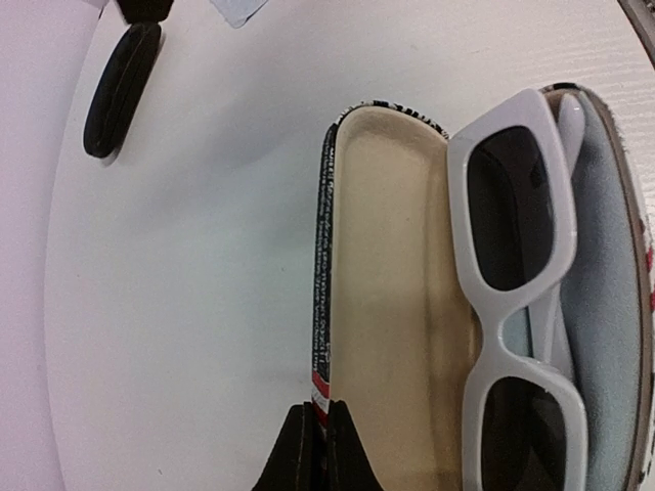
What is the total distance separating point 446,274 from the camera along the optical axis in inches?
4.36

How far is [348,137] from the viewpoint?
4.16 inches

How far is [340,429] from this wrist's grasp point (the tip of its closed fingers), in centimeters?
1.9

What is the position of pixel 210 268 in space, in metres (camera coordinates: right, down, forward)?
(-0.066, 0.018, 0.207)

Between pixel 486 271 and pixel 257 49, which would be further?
pixel 257 49

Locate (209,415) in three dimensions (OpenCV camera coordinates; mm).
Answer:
(-68, 111, 194)

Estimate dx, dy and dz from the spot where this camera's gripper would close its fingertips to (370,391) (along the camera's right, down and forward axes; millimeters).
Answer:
(16, -7, 5)

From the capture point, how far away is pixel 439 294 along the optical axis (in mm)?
110

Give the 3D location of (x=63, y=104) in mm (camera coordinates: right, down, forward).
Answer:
(-494, -263, 520)

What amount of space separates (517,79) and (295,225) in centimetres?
12.7

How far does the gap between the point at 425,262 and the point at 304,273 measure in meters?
0.071

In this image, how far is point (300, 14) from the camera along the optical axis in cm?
19.8

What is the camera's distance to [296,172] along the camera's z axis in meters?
0.180

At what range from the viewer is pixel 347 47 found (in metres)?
0.173

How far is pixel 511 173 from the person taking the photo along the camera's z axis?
0.089 meters

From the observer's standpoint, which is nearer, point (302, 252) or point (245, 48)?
point (302, 252)

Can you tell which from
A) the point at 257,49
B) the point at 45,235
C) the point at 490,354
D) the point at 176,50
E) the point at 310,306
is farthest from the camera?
the point at 45,235

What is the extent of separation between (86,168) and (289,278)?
1.197 ft

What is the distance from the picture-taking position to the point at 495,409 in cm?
8.3

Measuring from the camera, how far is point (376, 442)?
0.094 m

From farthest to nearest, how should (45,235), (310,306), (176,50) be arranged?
(45,235) > (176,50) > (310,306)

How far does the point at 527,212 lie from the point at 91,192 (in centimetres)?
41.9

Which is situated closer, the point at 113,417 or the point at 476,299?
the point at 476,299

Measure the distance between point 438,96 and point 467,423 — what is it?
0.132 meters

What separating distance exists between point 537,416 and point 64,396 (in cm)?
52.6

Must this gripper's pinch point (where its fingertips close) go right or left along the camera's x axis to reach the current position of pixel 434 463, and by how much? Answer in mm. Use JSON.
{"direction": "right", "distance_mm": 39}

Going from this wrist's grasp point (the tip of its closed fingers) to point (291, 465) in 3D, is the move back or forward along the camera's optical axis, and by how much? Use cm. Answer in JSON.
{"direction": "back", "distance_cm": 3.0}
